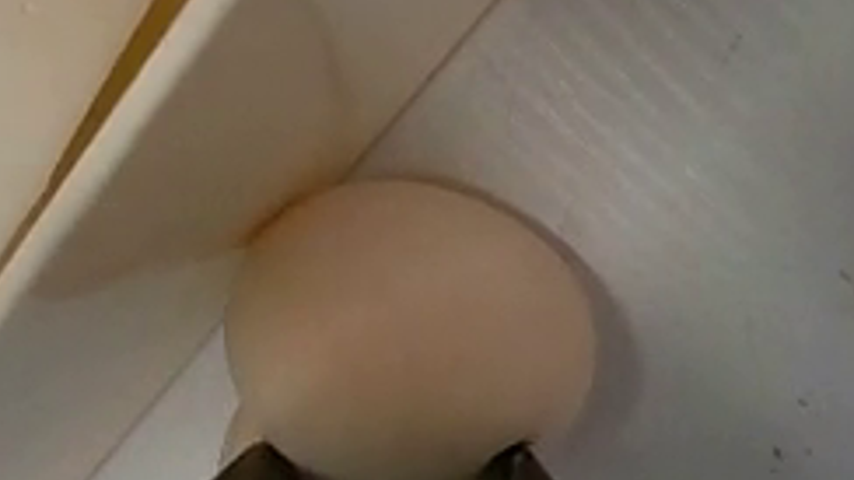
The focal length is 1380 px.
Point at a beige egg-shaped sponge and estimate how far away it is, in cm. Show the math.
Pixel: (407, 341)
Opposite edges: (236, 406), (586, 406)
Apparent size = 586 - 236 = 350 px
True size ≈ 3.8 cm
Distance from the camera = focal length · true size / apparent size = 1380 · 3.8 / 350 = 15.0 cm
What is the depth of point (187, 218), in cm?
11.6
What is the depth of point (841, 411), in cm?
14.9
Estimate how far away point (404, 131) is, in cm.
15.9
